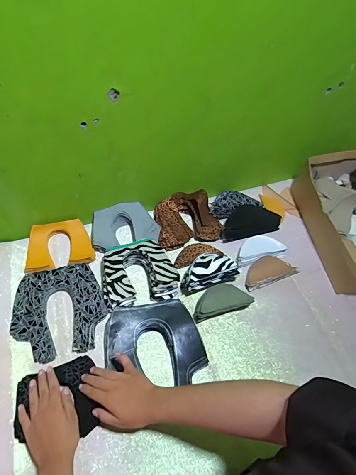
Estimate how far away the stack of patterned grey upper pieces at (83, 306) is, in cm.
63.8
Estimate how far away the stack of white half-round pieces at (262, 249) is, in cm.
71.0
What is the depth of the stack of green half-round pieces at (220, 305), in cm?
63.2
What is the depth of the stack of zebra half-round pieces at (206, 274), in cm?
65.5
